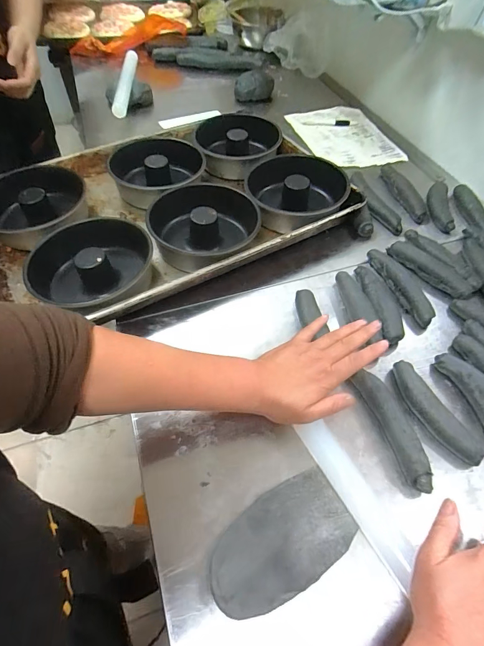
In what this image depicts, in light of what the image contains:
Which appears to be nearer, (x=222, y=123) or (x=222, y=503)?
(x=222, y=503)

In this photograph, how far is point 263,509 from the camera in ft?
1.195

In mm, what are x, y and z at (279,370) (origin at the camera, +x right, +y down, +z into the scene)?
(40, 51, 384)

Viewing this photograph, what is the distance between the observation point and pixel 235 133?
0.690 meters

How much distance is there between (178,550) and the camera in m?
0.343

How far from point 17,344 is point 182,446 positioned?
0.219m

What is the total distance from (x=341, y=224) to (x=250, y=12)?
3.489 feet

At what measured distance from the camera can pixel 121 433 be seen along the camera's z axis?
1278mm

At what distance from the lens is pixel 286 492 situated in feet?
1.228

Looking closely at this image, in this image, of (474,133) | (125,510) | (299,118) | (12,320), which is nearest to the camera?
(12,320)

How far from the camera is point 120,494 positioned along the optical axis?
1.137 meters

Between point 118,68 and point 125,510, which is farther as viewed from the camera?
point 125,510

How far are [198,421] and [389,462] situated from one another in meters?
0.220

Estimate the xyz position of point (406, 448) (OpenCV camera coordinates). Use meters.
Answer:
(0.174, 0.133, 0.386)

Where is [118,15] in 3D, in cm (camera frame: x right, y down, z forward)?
(-43.3, -107.6, 119.4)

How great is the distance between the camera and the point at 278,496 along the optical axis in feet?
1.221

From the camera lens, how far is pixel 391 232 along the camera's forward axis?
61.5cm

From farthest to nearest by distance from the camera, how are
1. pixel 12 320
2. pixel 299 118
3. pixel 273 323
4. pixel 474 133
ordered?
pixel 299 118 → pixel 474 133 → pixel 273 323 → pixel 12 320

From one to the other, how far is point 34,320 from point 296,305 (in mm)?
343

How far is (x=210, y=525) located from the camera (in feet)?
1.172

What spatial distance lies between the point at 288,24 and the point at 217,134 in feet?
1.628

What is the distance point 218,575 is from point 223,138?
74.2 centimetres

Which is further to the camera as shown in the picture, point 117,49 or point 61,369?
point 117,49
